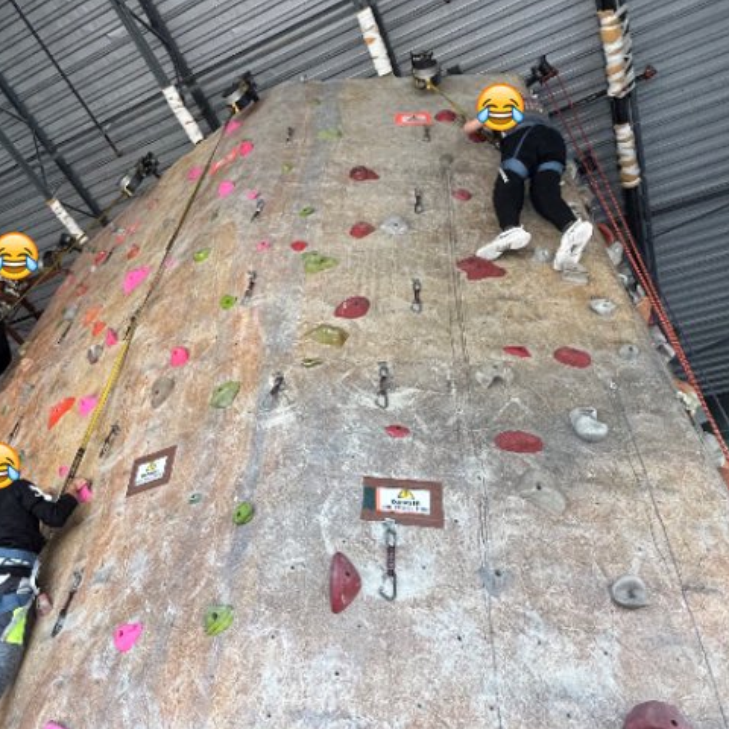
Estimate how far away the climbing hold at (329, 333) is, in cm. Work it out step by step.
Endpoints: (309, 330), (347, 339)
True size ≈ 20.1 cm
Size in the image = √((347 - 309)² + (339 - 330)²) = 39 px
Focal length ≈ 730 px
Depth = focal length · true size / size in the image = 730 · 20.1 / 39 = 376.2 cm
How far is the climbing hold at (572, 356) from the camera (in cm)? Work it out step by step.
Endpoints: (554, 352), (591, 363)
True size ≈ 18.9 cm
Size in the image = √((591 - 554)² + (363 - 352)²) = 39 px
Depth = focal length · true size / size in the image = 730 · 18.9 / 39 = 353.8 cm
